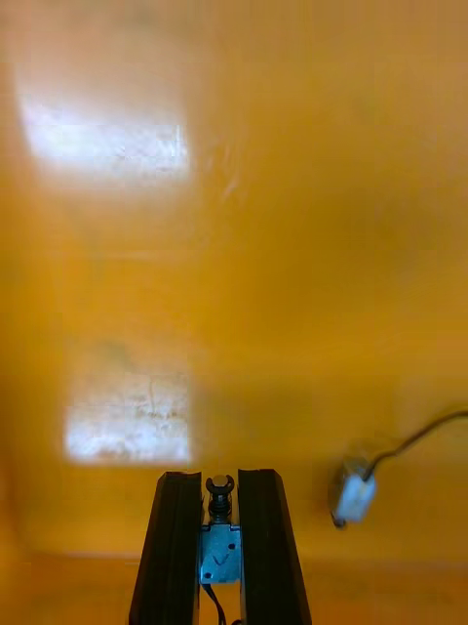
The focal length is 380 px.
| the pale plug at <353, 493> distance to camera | 5.6 in |
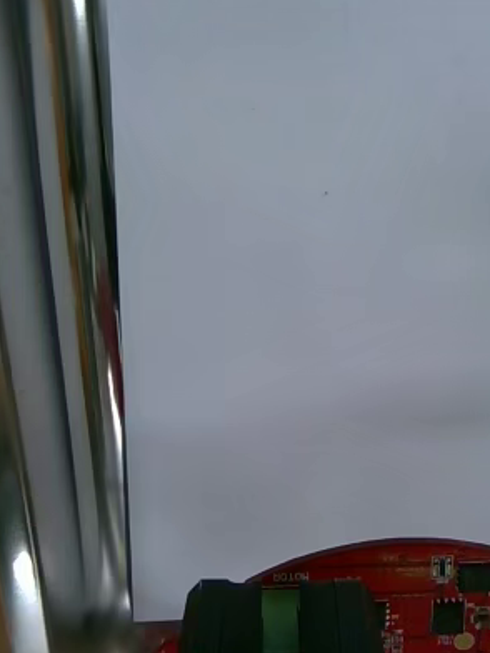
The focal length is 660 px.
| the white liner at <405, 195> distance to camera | 6.2 in |
